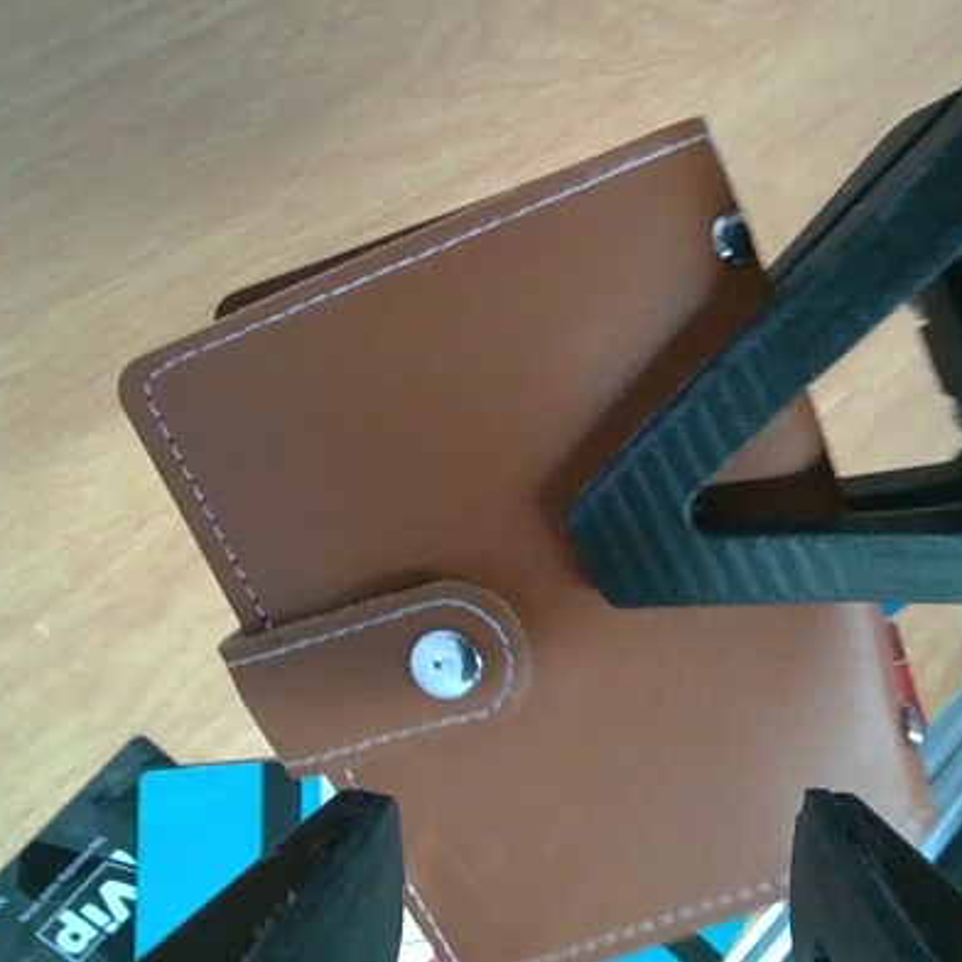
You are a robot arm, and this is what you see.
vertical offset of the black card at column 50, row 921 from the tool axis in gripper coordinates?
15.5 centimetres down

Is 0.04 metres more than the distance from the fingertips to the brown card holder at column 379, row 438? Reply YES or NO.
NO

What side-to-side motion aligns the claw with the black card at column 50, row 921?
15.8 centimetres left

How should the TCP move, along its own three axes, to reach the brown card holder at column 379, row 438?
2.9 centimetres left, 2.5 centimetres up and 4.4 centimetres forward

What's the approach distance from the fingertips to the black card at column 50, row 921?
12.0 centimetres

